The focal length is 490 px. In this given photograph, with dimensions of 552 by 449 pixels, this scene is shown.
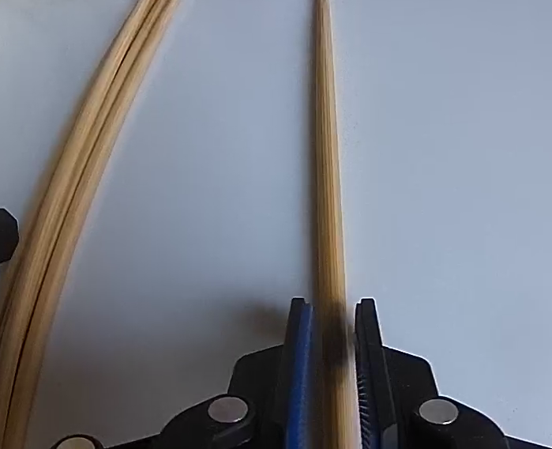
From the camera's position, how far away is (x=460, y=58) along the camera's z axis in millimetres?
168

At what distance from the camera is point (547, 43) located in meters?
0.163

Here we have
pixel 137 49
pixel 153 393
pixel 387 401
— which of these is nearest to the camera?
pixel 387 401

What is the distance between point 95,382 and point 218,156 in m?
0.087

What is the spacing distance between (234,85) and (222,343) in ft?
0.325

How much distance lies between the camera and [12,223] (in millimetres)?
157

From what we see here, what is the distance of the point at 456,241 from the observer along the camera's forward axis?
13.7 centimetres

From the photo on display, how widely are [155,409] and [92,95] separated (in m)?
0.128

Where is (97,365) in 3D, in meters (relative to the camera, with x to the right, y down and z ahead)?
(-0.057, 0.045, 0.143)

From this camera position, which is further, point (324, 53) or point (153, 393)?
point (324, 53)

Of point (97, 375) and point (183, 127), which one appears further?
point (183, 127)

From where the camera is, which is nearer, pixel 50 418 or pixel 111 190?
pixel 50 418

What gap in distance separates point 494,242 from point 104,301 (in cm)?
12.4

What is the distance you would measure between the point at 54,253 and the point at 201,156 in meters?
0.064

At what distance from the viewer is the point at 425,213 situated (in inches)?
5.62

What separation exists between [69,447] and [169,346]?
0.072m

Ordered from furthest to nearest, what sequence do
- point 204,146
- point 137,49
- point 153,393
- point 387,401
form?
point 137,49
point 204,146
point 153,393
point 387,401

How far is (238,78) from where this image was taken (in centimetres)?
18.6

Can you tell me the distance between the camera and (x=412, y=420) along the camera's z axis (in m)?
0.074

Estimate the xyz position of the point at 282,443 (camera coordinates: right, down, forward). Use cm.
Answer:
(0.0, 3.7, 7.6)

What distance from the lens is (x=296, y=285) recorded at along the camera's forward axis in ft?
0.464

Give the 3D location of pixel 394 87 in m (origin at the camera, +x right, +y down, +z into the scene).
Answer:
(0.042, -0.050, 0.168)

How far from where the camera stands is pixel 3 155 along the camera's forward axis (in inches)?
7.85
